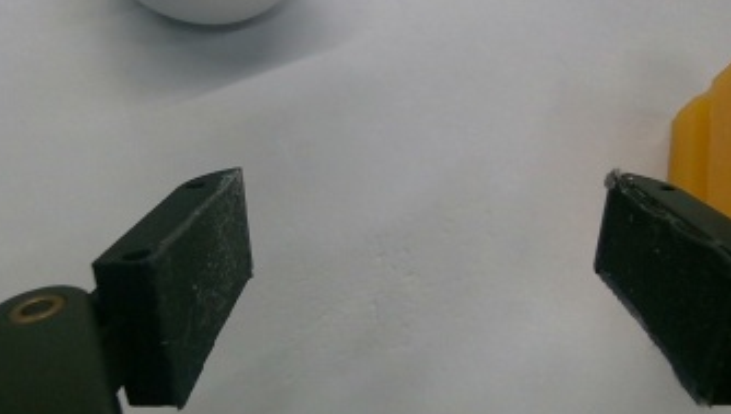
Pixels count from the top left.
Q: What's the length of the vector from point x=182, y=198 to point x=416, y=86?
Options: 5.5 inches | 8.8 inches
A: 5.5 inches
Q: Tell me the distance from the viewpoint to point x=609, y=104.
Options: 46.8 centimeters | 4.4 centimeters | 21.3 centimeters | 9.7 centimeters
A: 21.3 centimeters
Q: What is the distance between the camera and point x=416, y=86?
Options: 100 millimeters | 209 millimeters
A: 209 millimeters
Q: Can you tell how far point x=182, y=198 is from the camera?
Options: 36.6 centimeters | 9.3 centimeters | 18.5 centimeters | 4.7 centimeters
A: 9.3 centimeters
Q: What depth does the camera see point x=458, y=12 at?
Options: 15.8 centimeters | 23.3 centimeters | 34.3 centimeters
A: 23.3 centimeters
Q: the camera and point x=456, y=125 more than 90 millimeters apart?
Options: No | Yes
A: Yes
